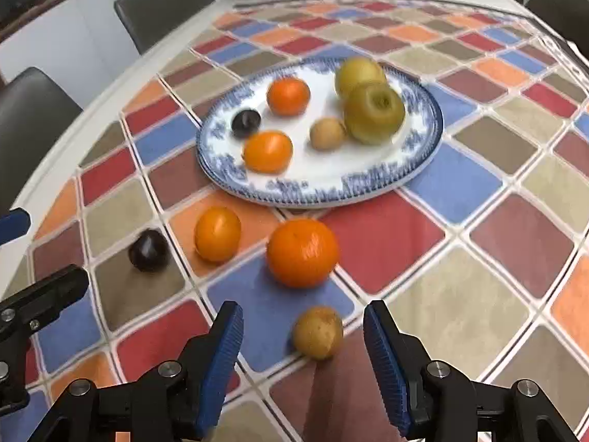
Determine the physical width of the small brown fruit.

about 24 millimeters

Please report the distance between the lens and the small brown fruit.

about 143 millimeters

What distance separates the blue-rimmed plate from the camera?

about 211 millimeters

